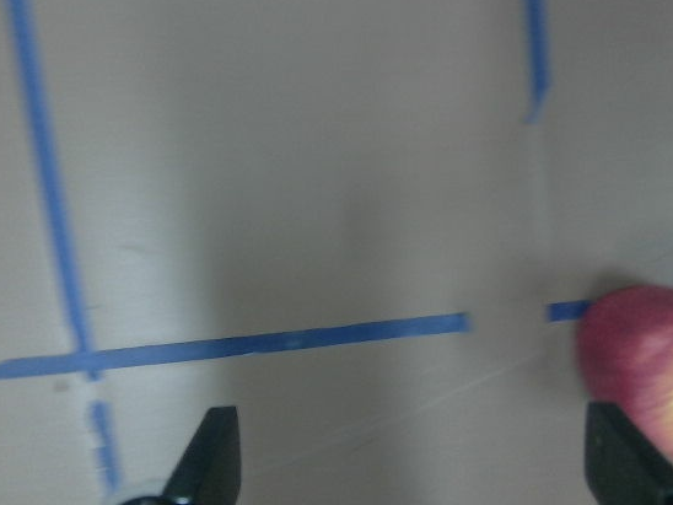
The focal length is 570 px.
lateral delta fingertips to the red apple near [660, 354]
Right by 11.4 cm.

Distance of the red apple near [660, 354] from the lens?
About 24.5 cm.

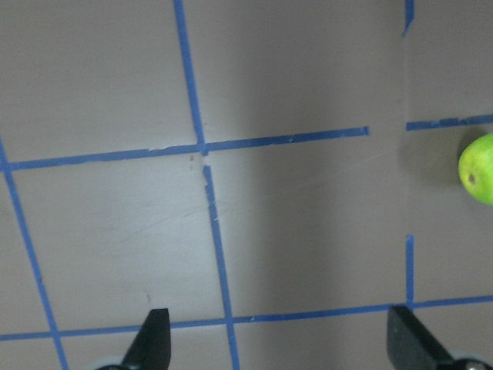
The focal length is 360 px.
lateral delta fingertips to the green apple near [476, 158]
Right by 22.6 cm.

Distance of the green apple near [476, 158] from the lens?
About 37.6 cm.

